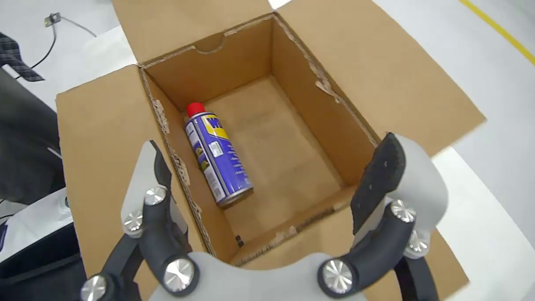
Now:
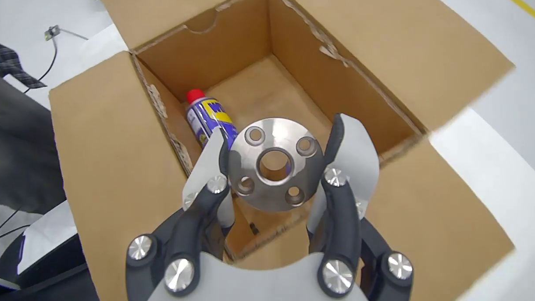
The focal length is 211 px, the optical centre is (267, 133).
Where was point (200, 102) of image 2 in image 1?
[200, 117]
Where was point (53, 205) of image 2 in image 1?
[38, 197]
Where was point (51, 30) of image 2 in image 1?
[52, 16]
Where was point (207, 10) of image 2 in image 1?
[215, 34]
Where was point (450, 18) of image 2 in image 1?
[432, 70]
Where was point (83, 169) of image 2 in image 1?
[86, 176]
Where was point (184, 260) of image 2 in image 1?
on the gripper
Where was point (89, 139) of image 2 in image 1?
[93, 148]
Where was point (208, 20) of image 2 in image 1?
[216, 43]
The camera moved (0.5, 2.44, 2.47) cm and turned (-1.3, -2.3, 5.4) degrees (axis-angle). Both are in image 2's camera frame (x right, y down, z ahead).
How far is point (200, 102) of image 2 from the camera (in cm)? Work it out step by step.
In image 1: (200, 117)
Lens distortion: small
Corrected for the turn = (200, 117) rotated by (1.3, 2.3, -5.4) degrees = (208, 118)
Disparity in y = 118 - 102 = 16 px
Pixels from centre = 118 - 133 = -15 px
Depth = (focal length · move down - pixels from centre · move ahead) / disparity = (211 · 2.44 - (-15) · 2.47) / 16 = (514.84 - (-37.05)) / 16 = 551.89 / 16 = 34.5 cm
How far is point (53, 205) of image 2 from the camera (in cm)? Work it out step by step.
In image 1: (38, 197)
Lens distortion: too large to triangulate
Estimated depth ≈ 70.5 cm
